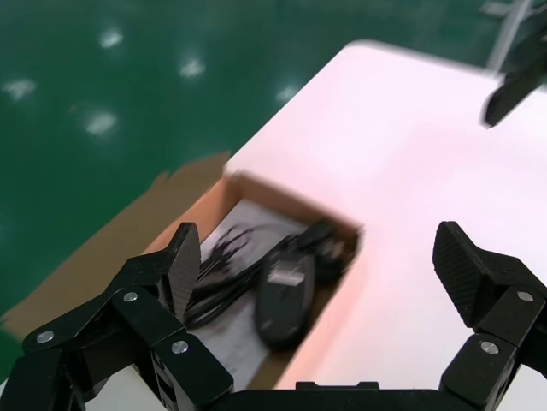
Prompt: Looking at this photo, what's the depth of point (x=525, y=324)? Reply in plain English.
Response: I'd say 8.8 cm.

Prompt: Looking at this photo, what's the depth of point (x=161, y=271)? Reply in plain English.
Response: That's 12.1 cm.

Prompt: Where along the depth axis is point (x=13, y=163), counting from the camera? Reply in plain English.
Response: The depth is 165.8 cm.

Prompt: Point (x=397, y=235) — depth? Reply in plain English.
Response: Close to 45.8 cm.

